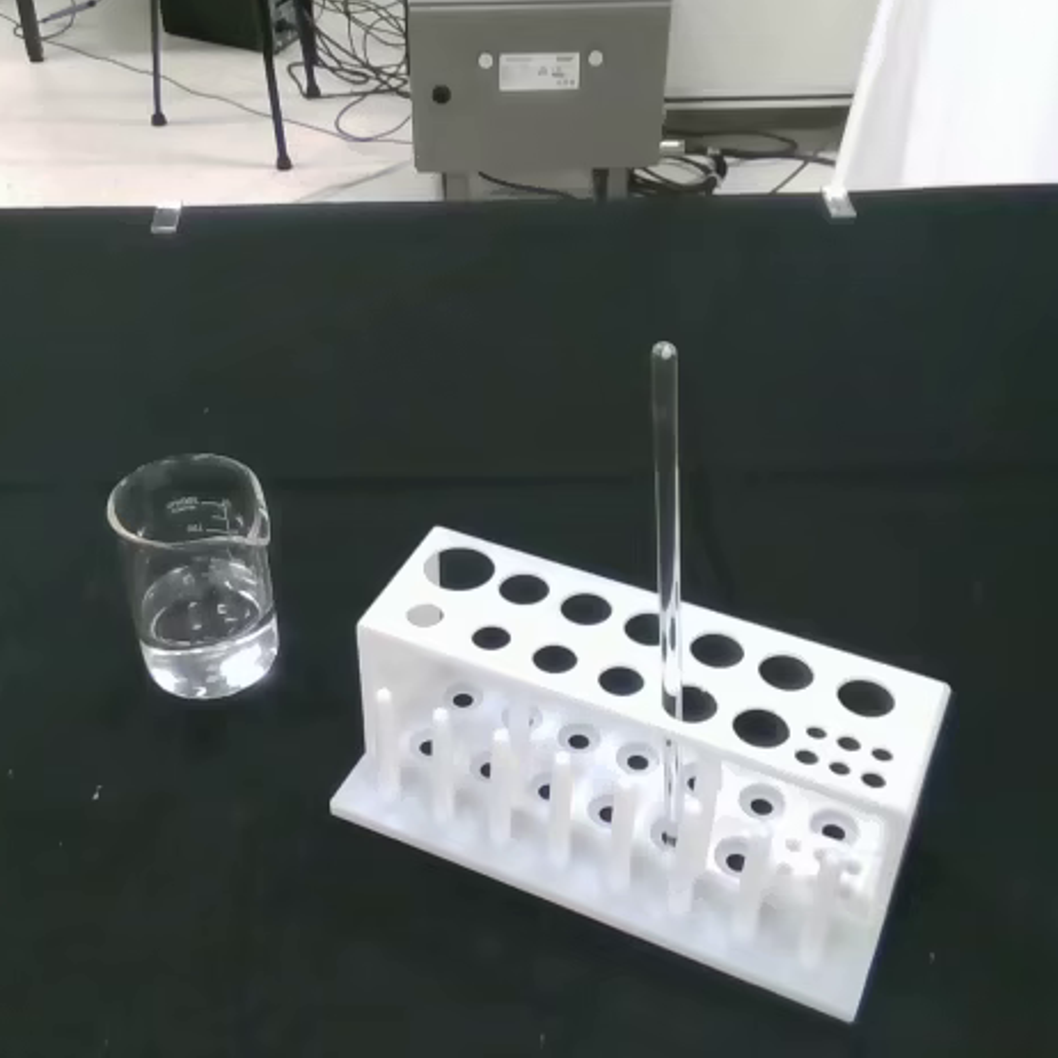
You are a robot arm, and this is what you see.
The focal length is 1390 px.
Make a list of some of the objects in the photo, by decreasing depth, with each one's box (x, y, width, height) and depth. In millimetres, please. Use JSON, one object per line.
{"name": "glass beaker", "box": [108, 453, 169, 245], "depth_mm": 675}
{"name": "white test tube rack", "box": [332, 529, 618, 492], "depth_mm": 574}
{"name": "glass stirring rod", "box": [650, 341, 35, 486], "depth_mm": 443}

